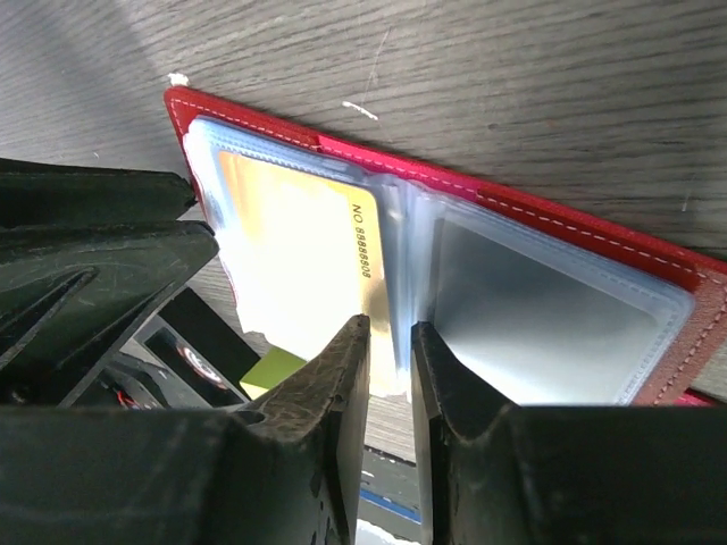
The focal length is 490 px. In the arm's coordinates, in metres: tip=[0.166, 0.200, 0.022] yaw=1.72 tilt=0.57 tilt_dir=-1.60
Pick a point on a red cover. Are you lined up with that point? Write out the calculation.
Red cover: pixel (719, 283)
Going straight down, the gripper lands at: (393, 324)
Gap right in the picture ≈ 0.071 m
Gap up in the picture ≈ 0.049 m
Picture right, in the arm's axes = (cos(yaw), sin(yaw)) = (cos(1.72), sin(1.72)) = (-0.149, 0.989)
Picture up, in the arm's axes = (-sin(yaw), cos(yaw)) = (-0.989, -0.149)
Move = gap right · picture right + gap up · picture up = 0.071 · (-0.149, 0.989) + 0.049 · (-0.989, -0.149) = (-0.059, 0.063) m
Target = tip + move = (0.166, 0.200) + (-0.059, 0.063) = (0.107, 0.263) m
Distance to move = √((-0.059)² + 0.063²) = 0.086 m
Lined up (within 0.02 m)? 0.086 ≥ 0.02, so no
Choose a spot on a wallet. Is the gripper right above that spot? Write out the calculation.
Wallet: pixel (585, 312)
Going straight down, the gripper lands at: (393, 324)
Gap right in the picture ≈ 0.050 m
Gap up in the picture ≈ 0.031 m
Picture right, in the arm's axes = (cos(yaw), sin(yaw)) = (cos(1.72), sin(1.72)) = (-0.149, 0.989)
Picture up, in the arm's axes = (-sin(yaw), cos(yaw)) = (-0.989, -0.149)
Move = gap right · picture right + gap up · picture up = 0.050 · (-0.149, 0.989) + 0.031 · (-0.989, -0.149) = (-0.038, 0.045) m
Target = tip + move = (0.166, 0.200) + (-0.038, 0.045) = (0.128, 0.245) m
Distance to move = √((-0.038)² + 0.045²) = 0.059 m
Lined up (within 0.02 m)? 0.059 ≥ 0.02, so no
